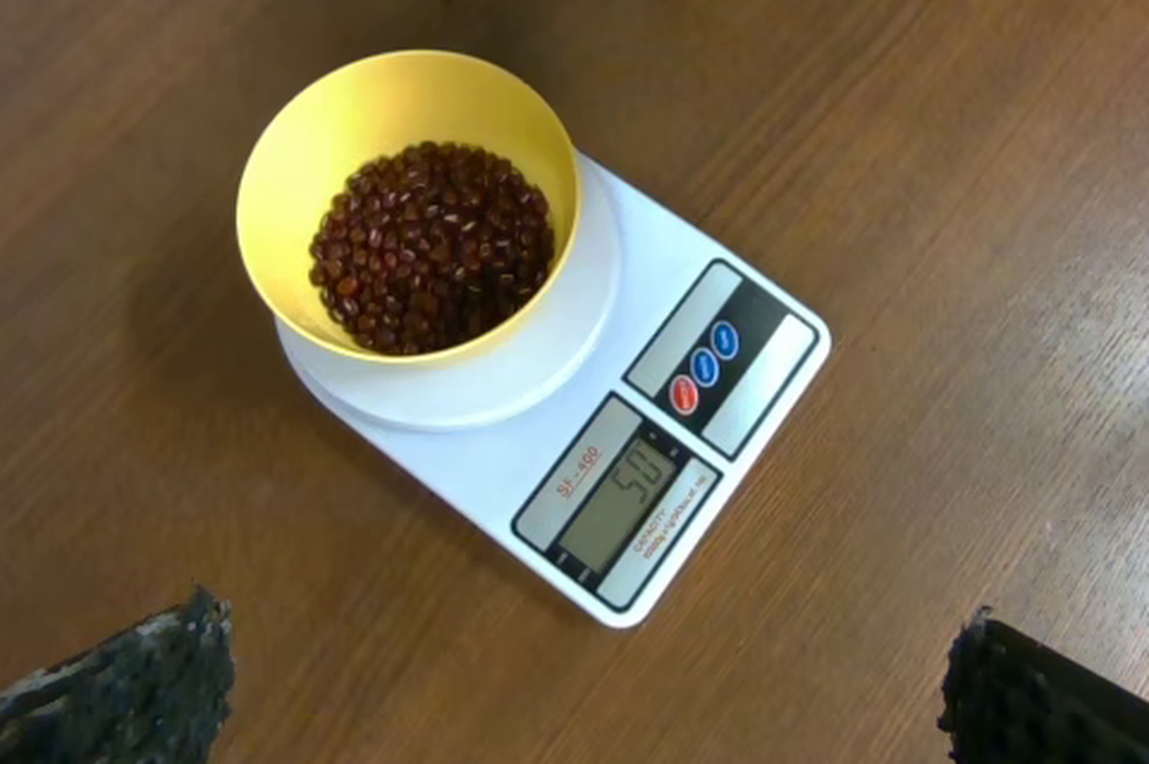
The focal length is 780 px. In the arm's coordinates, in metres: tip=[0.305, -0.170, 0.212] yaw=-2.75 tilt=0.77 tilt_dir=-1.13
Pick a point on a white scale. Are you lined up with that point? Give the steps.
White scale: pixel (586, 435)
Where the gripper would land, going straight down: (624, 636)
Error right in the picture ~ -0.015 m
Error up in the picture ~ 0.076 m
Picture right, in the arm's axes = (cos(yaw), sin(yaw)) = (cos(-2.75), sin(-2.75)) = (-0.924, -0.382)
Picture up, in the arm's axes = (-sin(yaw), cos(yaw)) = (0.382, -0.924)
Move = error right * picture right + error up * picture up = -0.015 * (-0.924, -0.382) + 0.076 * (0.382, -0.924) = (0.043, -0.064) m
Goal = tip + move = (0.305, -0.170) + (0.043, -0.064) = (0.348, -0.234) m
Distance to move = sqrt(0.043**2 + (-0.064)**2) = 0.077 m
Lined up (within 0.02 m)? 0.077 >= 0.02, so no
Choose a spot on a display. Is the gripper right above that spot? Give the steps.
Display: pixel (638, 476)
Where the gripper would land, going straight down: (624, 636)
Error right in the picture ~ 0.005 m
Error up in the picture ~ 0.060 m
Picture right, in the arm's axes = (cos(yaw), sin(yaw)) = (cos(-2.75), sin(-2.75)) = (-0.924, -0.382)
Picture up, in the arm's axes = (-sin(yaw), cos(yaw)) = (0.382, -0.924)
Move = error right * picture right + error up * picture up = 0.005 * (-0.924, -0.382) + 0.060 * (0.382, -0.924) = (0.018, -0.057) m
Goal = tip + move = (0.305, -0.170) + (0.018, -0.057) = (0.323, -0.227) m
Distance to move = sqrt(0.018**2 + (-0.057)**2) = 0.060 m
Lined up (within 0.02 m)? 0.060 >= 0.02, so no
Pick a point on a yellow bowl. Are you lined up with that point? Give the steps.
Yellow bowl: pixel (412, 96)
Where the gripper would land, going straight down: (624, 636)
Error right in the picture ~ -0.081 m
Error up in the picture ~ 0.198 m
Picture right, in the arm's axes = (cos(yaw), sin(yaw)) = (cos(-2.75), sin(-2.75)) = (-0.924, -0.382)
Picture up, in the arm's axes = (-sin(yaw), cos(yaw)) = (0.382, -0.924)
Move = error right * picture right + error up * picture up = -0.081 * (-0.924, -0.382) + 0.198 * (0.382, -0.924) = (0.150, -0.152) m
Goal = tip + move = (0.305, -0.170) + (0.150, -0.152) = (0.455, -0.322) m
Distance to move = sqrt(0.150**2 + (-0.152)**2) = 0.214 m
Lined up (within 0.02 m)? 0.214 >= 0.02, so no
